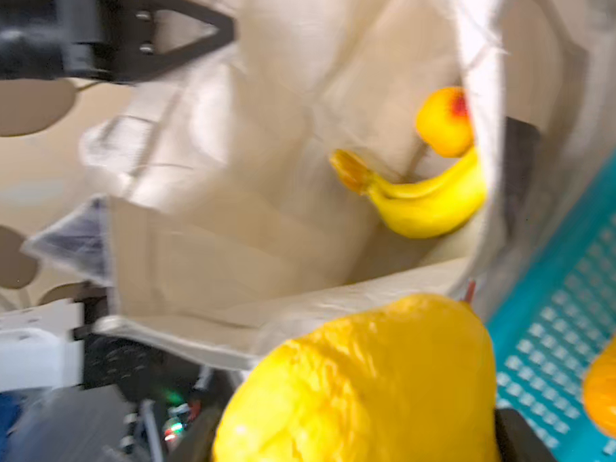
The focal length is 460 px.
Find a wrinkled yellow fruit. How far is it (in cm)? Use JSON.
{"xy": [356, 441], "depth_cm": 7.0}
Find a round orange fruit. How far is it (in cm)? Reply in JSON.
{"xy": [444, 121], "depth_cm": 42.3}
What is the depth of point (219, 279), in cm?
27.4
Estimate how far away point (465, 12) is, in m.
0.206
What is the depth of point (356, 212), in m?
0.449
